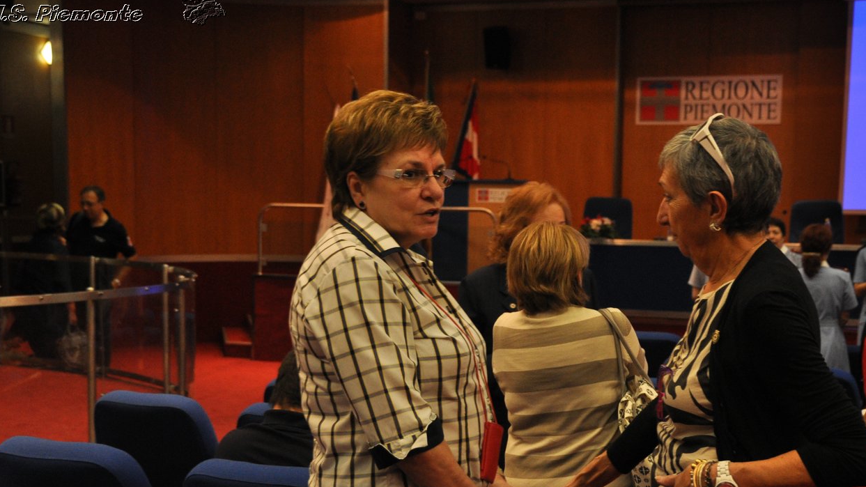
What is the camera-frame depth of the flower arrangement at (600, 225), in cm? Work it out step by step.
Edges: (579, 227), (615, 227)
Real span parallel to the image plane ≈ 30.5 cm
Apparent span = 615 − 579 = 36 px
Focal length ≈ 970 px
Depth = focal length × real span ÷ apparent span = 970 × 30.5 ÷ 36 = 821.8 cm
